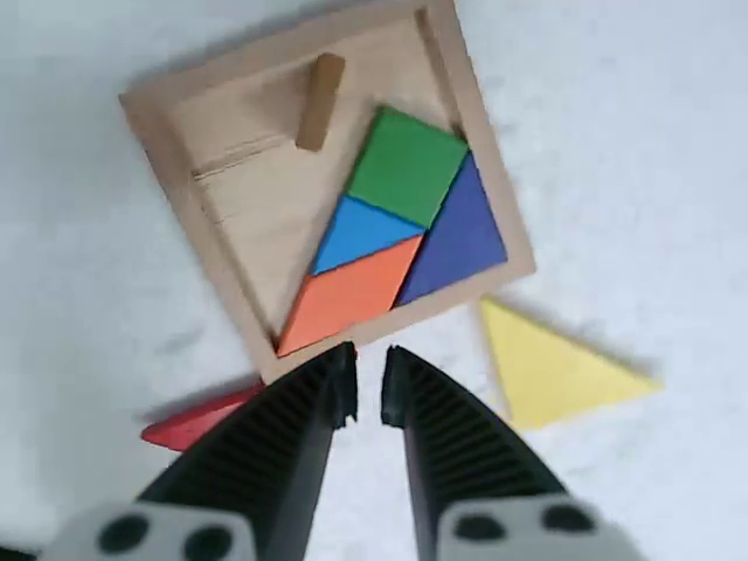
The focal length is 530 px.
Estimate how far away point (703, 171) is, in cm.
22.9
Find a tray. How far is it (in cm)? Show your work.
Pixel: (251, 205)
Endpoints: (275, 23), (399, 328)
Size in pixels = √((399 − 275)² + (328 − 23)²) = 329 px
Physical size ≈ 12.3 cm
Distance from the camera = focal length × physical size / size in pixels = 530 × 12.3 / 329 = 19.8 cm
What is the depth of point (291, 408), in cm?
10.5
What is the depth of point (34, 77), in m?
0.182
